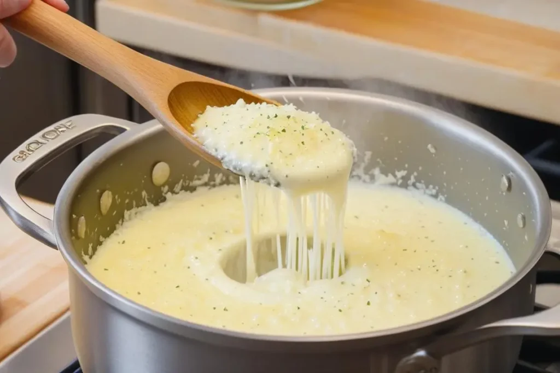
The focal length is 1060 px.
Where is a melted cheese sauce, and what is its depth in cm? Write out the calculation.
Pixel: (366, 296)
Endpoints: (91, 262), (511, 266)
Apparent span = sqrt((511 - 91)^2 + (266 - 262)^2) = 420 px
True span ≈ 23.5 cm
Distance = focal length * true span / apparent span = 1060 * 23.5 / 420 = 59.3 cm
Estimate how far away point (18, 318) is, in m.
0.575
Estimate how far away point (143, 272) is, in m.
0.584
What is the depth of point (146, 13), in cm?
70.6
